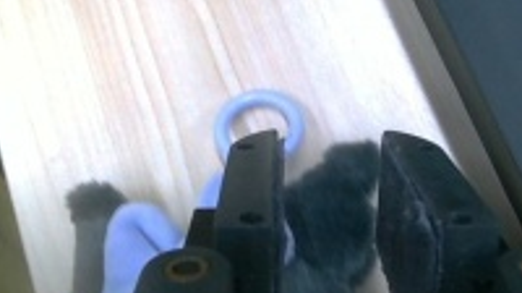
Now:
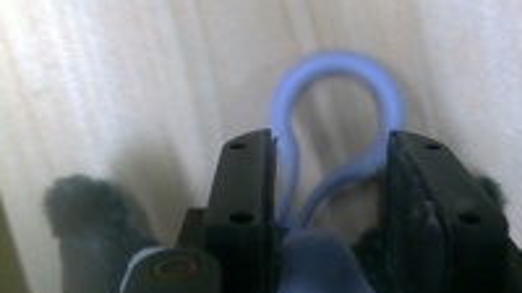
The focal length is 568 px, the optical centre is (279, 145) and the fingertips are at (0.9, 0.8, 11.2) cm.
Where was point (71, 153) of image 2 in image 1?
[74, 178]
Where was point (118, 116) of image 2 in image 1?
[107, 150]
